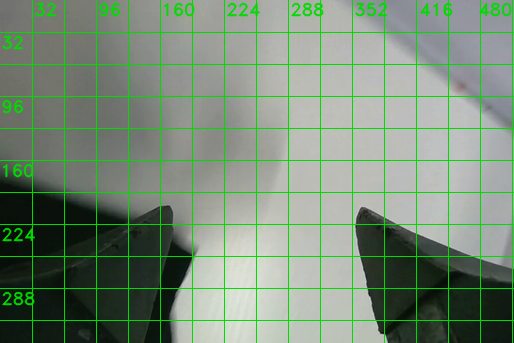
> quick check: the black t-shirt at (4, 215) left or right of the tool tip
left
